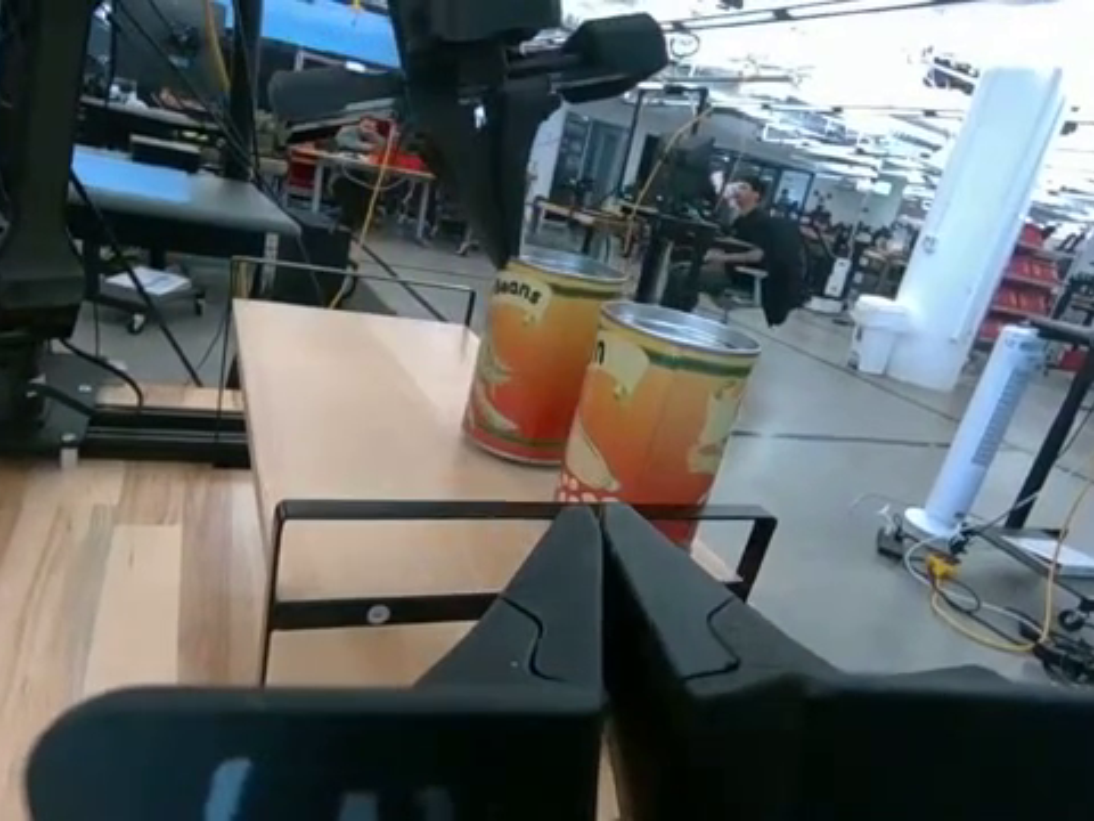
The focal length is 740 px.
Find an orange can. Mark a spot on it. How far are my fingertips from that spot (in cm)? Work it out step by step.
Where the fingertips would meet: at (586, 539), depth ≈ 10.9 cm
Orange can: at (554, 288), depth ≈ 36.0 cm
Forward = object depth - fingertip depth = 36.0 - 10.9 = 25.1 cm
Right of the fingertips ≈ 0.9 cm
Down from the fingertips ≈ -7.9 cm
Total distance = √(forward² + right² + down²) = √(25.1² + 0.9² + (-7.9)²) = 26.3 cm
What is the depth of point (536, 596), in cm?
7.5
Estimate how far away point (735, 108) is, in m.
5.184
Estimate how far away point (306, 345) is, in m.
0.510
